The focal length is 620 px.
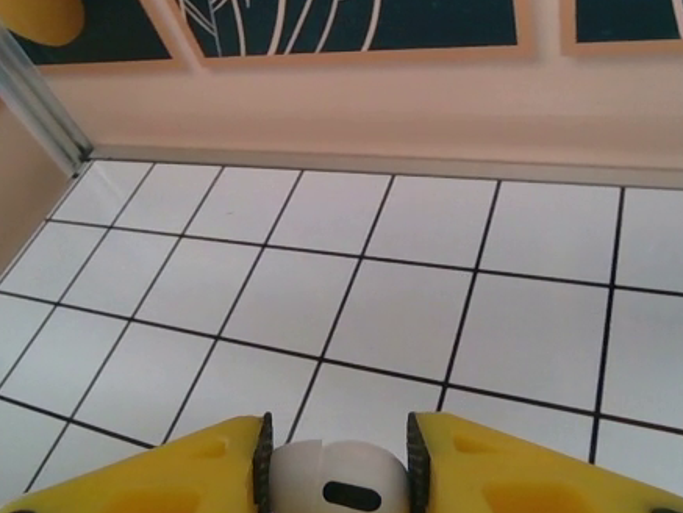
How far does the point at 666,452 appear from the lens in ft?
1.242

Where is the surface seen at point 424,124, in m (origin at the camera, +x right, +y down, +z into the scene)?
(0.078, -0.125, 0.580)

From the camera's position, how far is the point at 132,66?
65.8 cm

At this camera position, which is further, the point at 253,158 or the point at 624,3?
the point at 253,158

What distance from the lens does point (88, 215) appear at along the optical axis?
2.273 feet

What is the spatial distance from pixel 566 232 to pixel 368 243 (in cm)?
16.4

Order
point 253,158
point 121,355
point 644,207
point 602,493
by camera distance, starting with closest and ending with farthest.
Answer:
point 602,493
point 644,207
point 121,355
point 253,158

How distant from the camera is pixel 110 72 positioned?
680 mm

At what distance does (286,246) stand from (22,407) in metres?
0.273

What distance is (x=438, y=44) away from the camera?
50.3cm

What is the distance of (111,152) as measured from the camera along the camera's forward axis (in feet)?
2.541

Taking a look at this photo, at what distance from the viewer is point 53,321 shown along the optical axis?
601 mm

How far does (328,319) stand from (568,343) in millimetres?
183

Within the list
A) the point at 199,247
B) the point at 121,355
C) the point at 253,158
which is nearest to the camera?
the point at 121,355

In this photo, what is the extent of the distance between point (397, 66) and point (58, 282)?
1.332 feet

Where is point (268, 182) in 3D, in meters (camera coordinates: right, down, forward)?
(-0.076, -0.078, 0.637)

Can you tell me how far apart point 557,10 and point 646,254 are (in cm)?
19.2

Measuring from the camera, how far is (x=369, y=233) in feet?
1.812

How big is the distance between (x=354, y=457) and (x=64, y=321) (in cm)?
57.3

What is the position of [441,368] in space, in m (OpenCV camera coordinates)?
(0.072, 0.080, 0.454)

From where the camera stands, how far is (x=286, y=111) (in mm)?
631

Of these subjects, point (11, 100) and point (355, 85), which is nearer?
point (355, 85)

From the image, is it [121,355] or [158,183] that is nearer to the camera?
[121,355]
